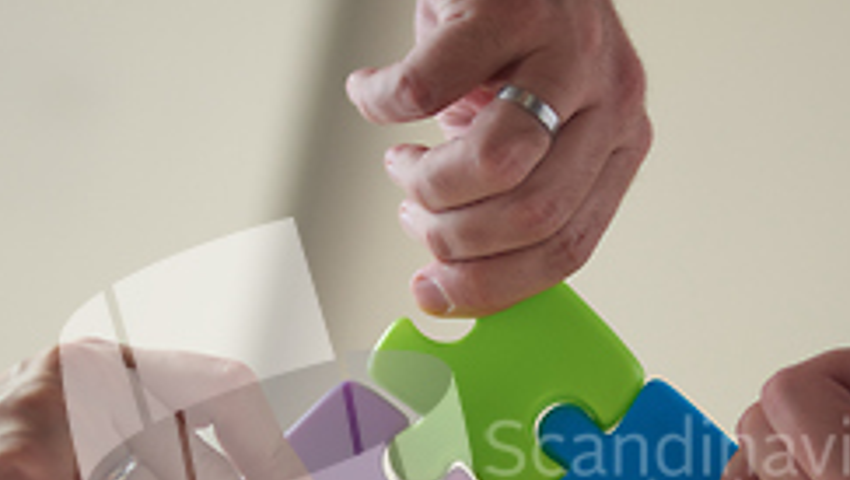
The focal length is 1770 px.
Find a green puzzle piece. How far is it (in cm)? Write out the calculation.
Pixel: (501, 390)
Opposite edges: (393, 446), (624, 348)
Size in pixels = √((624 - 393)² + (446 - 348)²) = 251 px
Real size ≈ 6.9 cm
Distance = focal length · real size / size in pixels = 1770 · 6.9 / 251 = 48.7 cm
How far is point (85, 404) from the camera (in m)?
0.488
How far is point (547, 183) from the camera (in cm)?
51.7
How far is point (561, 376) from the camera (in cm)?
49.1
